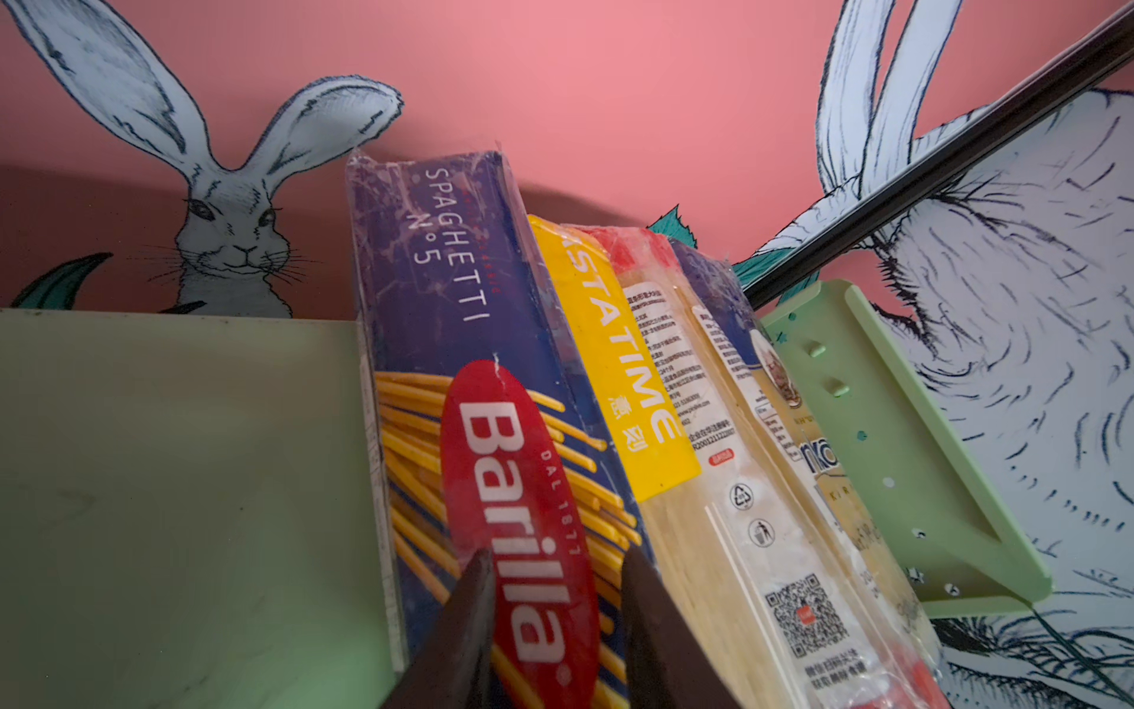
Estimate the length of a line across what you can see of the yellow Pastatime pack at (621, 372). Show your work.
True span: about 12.8 cm
Opposite edges: (560, 226), (670, 488)
Span in the image = sqrt((670 - 560)^2 + (488 - 226)^2) = 284 px
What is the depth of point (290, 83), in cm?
22.0
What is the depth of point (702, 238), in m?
0.497
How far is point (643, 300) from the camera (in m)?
0.223
